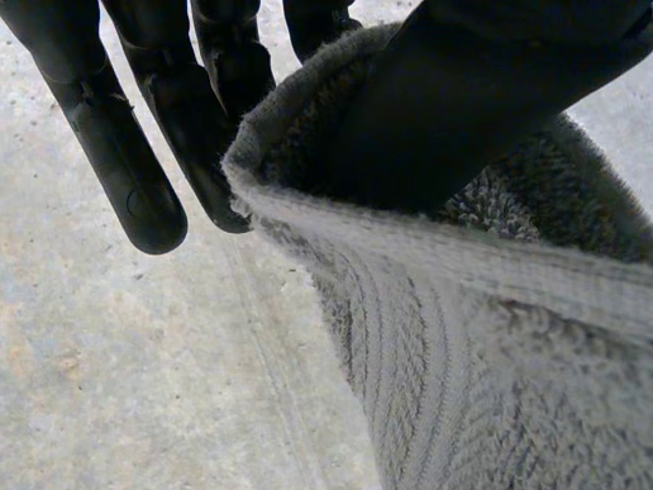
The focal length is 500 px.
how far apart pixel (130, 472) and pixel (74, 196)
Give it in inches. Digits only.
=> 14.7
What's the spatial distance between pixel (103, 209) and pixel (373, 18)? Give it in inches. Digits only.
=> 23.5
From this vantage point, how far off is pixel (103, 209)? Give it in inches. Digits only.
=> 26.5
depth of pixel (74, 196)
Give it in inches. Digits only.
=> 26.3
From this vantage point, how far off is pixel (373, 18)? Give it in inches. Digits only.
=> 36.1
